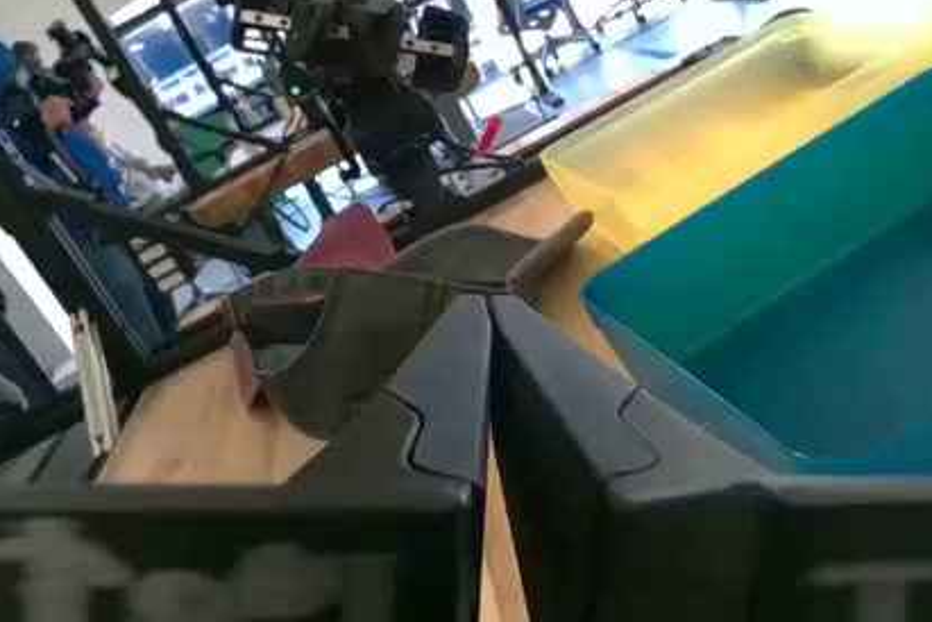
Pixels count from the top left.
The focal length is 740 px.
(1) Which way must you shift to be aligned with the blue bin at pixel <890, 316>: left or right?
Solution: right
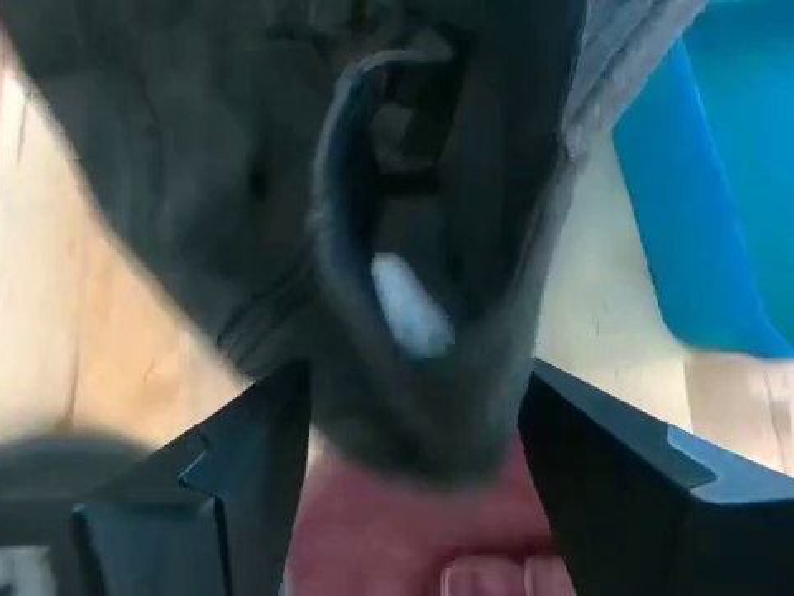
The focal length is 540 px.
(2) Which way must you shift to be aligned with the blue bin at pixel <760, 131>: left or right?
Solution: right
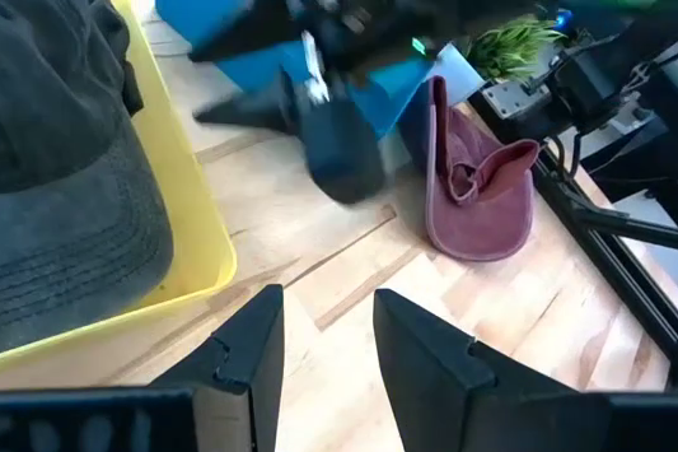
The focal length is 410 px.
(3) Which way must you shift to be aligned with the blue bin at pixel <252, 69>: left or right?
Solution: left
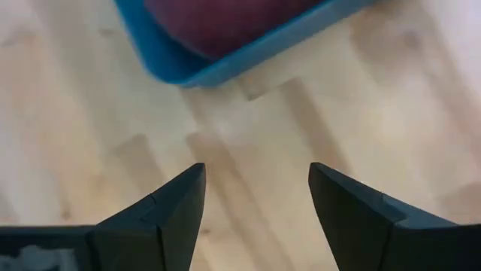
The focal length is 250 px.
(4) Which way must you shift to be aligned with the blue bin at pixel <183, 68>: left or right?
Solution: left
